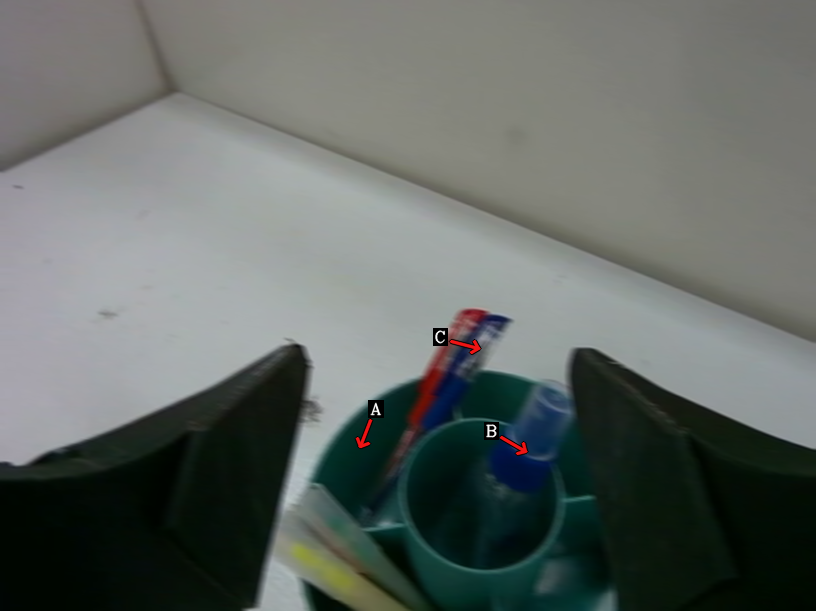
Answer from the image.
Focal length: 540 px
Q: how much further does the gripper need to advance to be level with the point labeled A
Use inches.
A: Roughly 1.3 in
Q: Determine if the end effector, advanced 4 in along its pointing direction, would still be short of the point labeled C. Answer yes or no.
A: No
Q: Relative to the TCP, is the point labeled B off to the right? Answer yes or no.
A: Yes
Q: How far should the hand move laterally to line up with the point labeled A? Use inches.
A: 1.5 in to the left
